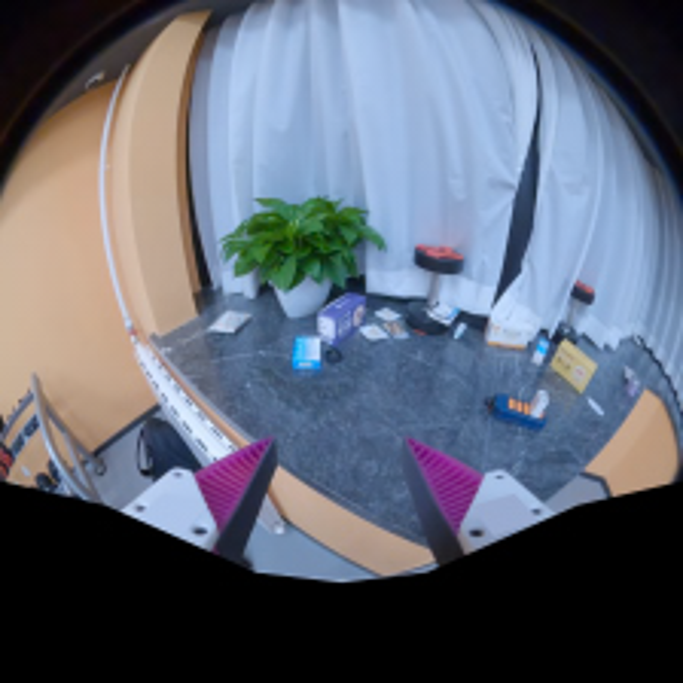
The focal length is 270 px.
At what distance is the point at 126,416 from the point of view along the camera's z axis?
4.310 ft

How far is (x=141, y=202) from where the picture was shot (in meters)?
0.54

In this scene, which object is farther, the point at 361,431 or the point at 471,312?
the point at 471,312

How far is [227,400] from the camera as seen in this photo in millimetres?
597

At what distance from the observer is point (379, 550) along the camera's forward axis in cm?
53.7

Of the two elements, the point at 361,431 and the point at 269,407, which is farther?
the point at 269,407

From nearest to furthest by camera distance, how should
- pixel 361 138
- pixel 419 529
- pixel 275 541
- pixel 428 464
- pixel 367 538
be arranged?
pixel 428 464, pixel 419 529, pixel 367 538, pixel 361 138, pixel 275 541

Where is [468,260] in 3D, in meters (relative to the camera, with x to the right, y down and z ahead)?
(0.413, -0.260, 0.777)

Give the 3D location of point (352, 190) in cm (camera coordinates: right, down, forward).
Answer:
(3.4, -49.0, 77.7)

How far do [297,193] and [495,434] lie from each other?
3.227 ft

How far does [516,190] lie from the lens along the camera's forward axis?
0.59 m

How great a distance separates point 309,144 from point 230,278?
2.057ft

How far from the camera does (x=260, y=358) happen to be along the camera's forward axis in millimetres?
734

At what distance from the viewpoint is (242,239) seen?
2.361 feet

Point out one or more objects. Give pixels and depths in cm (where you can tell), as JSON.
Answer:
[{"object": "dark stand", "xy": [440, 260], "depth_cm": 71.8}, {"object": "grey-blue table", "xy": [367, 428], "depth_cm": 55.1}, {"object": "white pot", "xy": [303, 300], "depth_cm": 86.9}, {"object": "white cable", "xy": [105, 190]}, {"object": "purple box", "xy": [343, 315], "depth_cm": 77.2}]

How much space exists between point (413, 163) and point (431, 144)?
0.290 ft

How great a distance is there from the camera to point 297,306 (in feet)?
2.88

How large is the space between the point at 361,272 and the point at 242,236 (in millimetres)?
451
